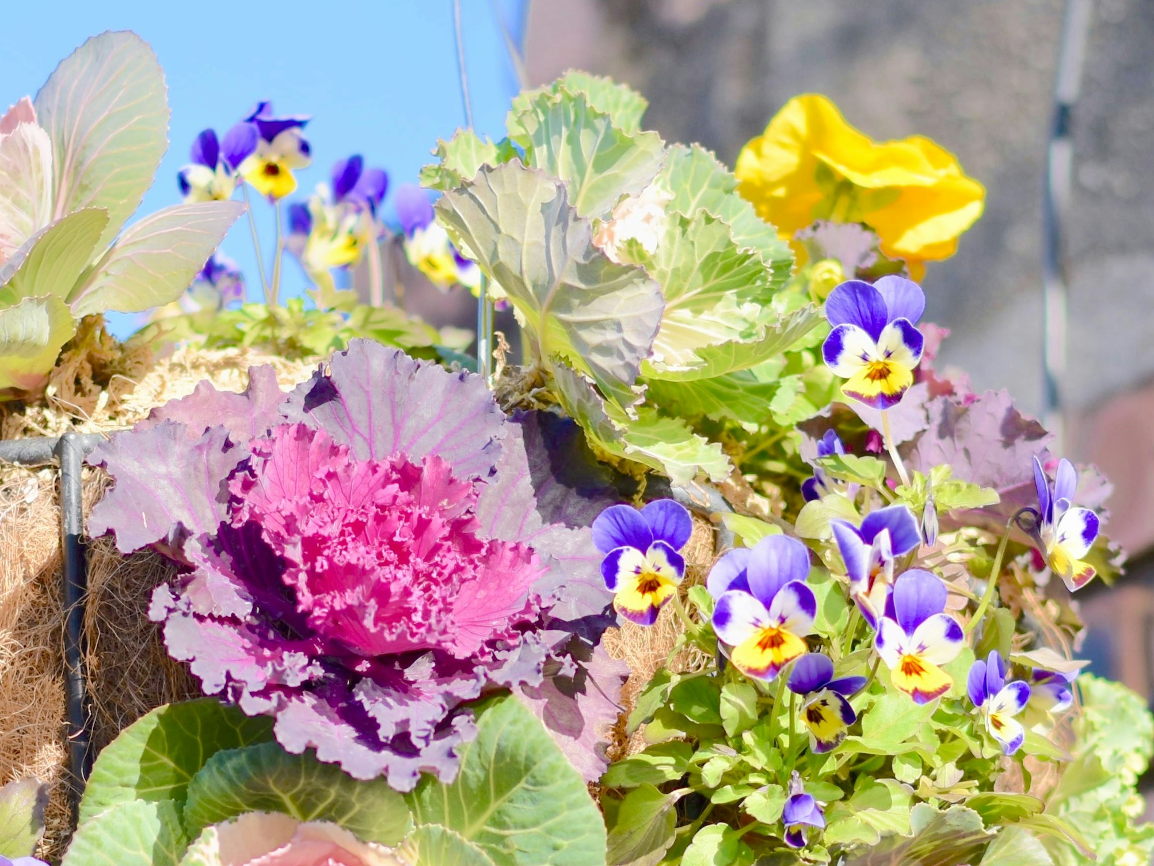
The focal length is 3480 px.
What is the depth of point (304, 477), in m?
0.885
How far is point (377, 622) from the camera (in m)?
0.876
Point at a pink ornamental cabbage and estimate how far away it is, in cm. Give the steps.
Location: (365, 558)
Endpoints: (108, 439), (586, 664)
Span in pixels = √((586 − 108)² + (664 − 439)²) = 528 px
Actual span ≈ 13.5 cm
Depth = focal length × actual span ÷ span in pixels = 3480 × 13.5 ÷ 528 = 89.0 cm
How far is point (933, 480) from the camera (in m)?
1.011
